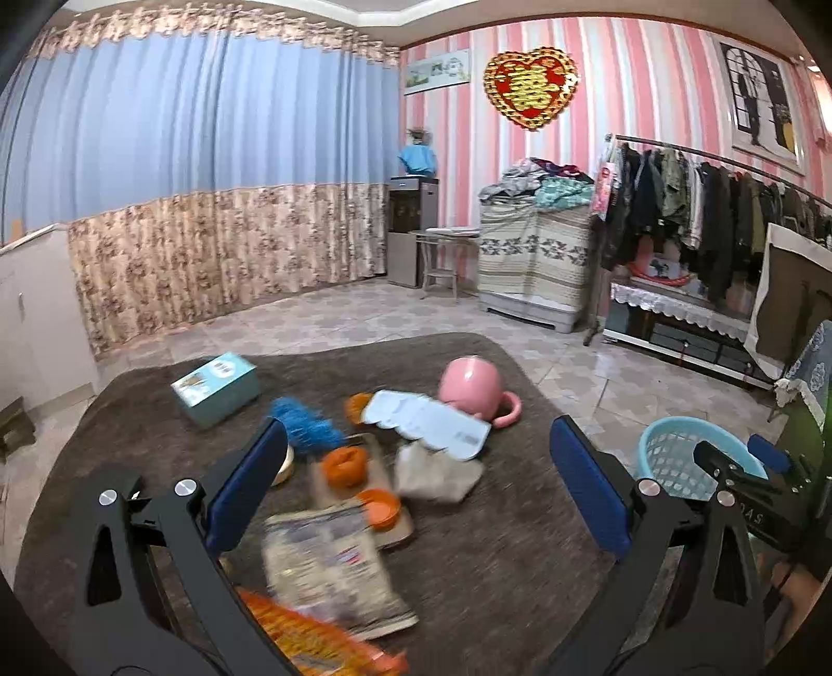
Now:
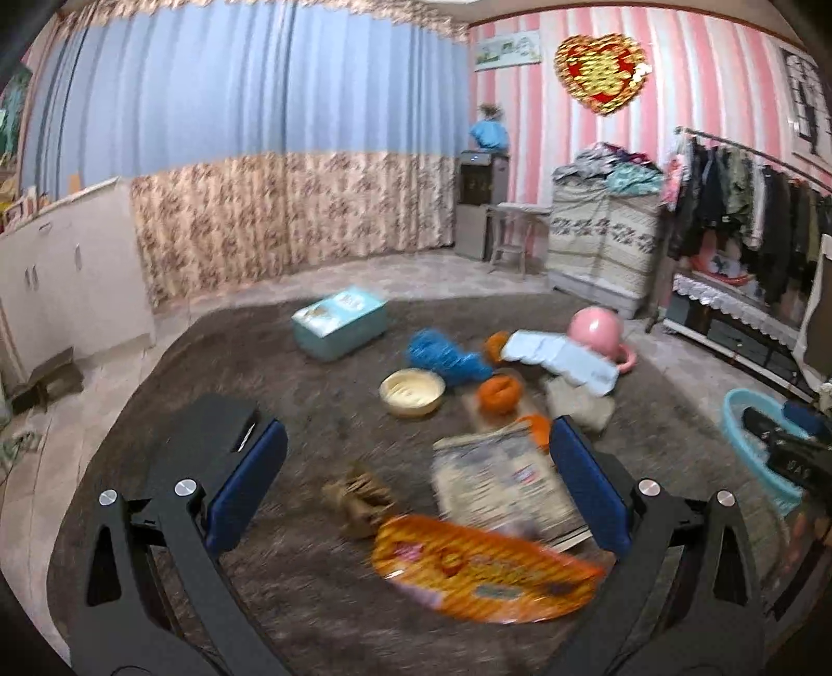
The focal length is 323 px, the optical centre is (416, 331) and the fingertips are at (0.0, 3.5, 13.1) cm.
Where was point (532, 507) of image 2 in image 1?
[351, 590]
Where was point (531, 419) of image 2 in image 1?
[369, 495]
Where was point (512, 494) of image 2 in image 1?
[333, 574]
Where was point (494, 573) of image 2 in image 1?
[310, 646]
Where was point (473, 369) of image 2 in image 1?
[323, 438]
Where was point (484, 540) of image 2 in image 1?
[294, 617]
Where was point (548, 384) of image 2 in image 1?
[403, 450]
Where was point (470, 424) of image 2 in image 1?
[312, 497]
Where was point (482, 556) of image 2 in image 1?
[296, 630]
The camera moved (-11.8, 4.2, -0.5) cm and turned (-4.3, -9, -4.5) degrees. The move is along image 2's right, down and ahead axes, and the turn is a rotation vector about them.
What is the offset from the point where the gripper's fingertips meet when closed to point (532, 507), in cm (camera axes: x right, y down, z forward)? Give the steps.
Match in image 1: (351, 590)
Lens distortion: too large to triangulate
Estimated depth ≈ 19.9 cm
Right of the camera ≈ 8.5 cm
Down from the camera ≈ 12.9 cm
From the fingertips = (right, down, depth) − fingertips = (8.5, 12.9, 19.9) − (0.0, 3.5, 13.1) = (8.5, 9.4, 6.8) cm
Would the fingertips close on that exact spot? no
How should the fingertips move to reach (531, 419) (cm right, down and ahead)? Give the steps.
Match in image 1: (369, 495)
Lens distortion: too large to triangulate
Estimated depth ≈ 28.9 cm
Right of the camera ≈ 11.1 cm
Down from the camera ≈ 8.6 cm
From the fingertips = (right, down, depth) − fingertips = (11.1, 8.6, 28.9) − (0.0, 3.5, 13.1) = (11.1, 5.1, 15.8) cm
Would the fingertips close on that exact spot? no
